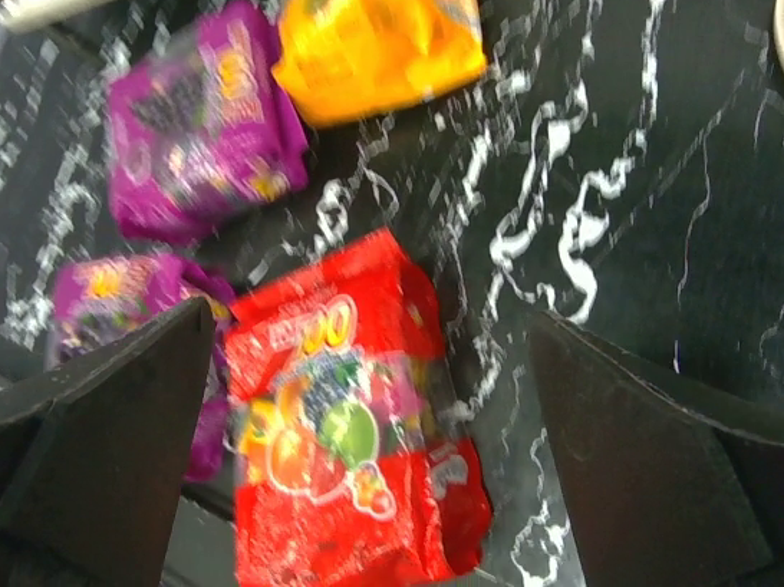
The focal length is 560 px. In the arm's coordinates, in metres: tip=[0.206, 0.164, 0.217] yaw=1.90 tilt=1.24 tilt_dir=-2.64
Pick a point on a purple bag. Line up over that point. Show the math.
Purple bag: at (207, 135)
Spot straight below the gripper: (529, 382)
Gap right in the image ≈ -0.176 m
Gap up in the image ≈ 0.162 m
Image right, in the arm's axes = (cos(yaw), sin(yaw)) = (cos(1.90), sin(1.90)) = (-0.323, 0.946)
Image up, in the arm's axes = (-sin(yaw), cos(yaw)) = (-0.946, -0.323)
Move = gap right · image right + gap up · image up = -0.176 · (-0.323, 0.946) + 0.162 · (-0.946, -0.323) = (-0.096, -0.219) m
Goal = tip + move = (0.206, 0.164) + (-0.096, -0.219) = (0.110, -0.055) m
Distance to move = √((-0.096)² + (-0.219)²) = 0.239 m
Lined up to begin with (within 0.02 m)? 0.239 ≥ 0.02, so no
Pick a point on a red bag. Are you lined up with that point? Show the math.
Red bag: at (359, 492)
Spot straight below the gripper: (529, 382)
Gap right in the image ≈ -0.078 m
Gap up in the image ≈ -0.056 m
Image right, in the arm's axes = (cos(yaw), sin(yaw)) = (cos(1.90), sin(1.90)) = (-0.323, 0.946)
Image up, in the arm's axes = (-sin(yaw), cos(yaw)) = (-0.946, -0.323)
Move = gap right · image right + gap up · image up = -0.078 · (-0.323, 0.946) + (-0.056) · (-0.946, -0.323) = (0.078, -0.056) m
Goal = tip + move = (0.206, 0.164) + (0.078, -0.056) = (0.284, 0.108) m
Distance to move = √(0.078² + (-0.056)²) = 0.096 m
Lined up (within 0.02 m)? 0.096 ≥ 0.02, so no
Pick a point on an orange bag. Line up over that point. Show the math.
Orange bag: at (379, 27)
Spot straight below the gripper: (529, 382)
Gap right in the image ≈ -0.055 m
Gap up in the image ≈ 0.212 m
Image right, in the arm's axes = (cos(yaw), sin(yaw)) = (cos(1.90), sin(1.90)) = (-0.323, 0.946)
Image up, in the arm's axes = (-sin(yaw), cos(yaw)) = (-0.946, -0.323)
Move = gap right · image right + gap up · image up = -0.055 · (-0.323, 0.946) + 0.212 · (-0.946, -0.323) = (-0.183, -0.121) m
Goal = tip + move = (0.206, 0.164) + (-0.183, -0.121) = (0.023, 0.043) m
Distance to move = √((-0.183)² + (-0.121)²) = 0.219 m
Lined up to begin with (within 0.02 m)? 0.219 ≥ 0.02, so no
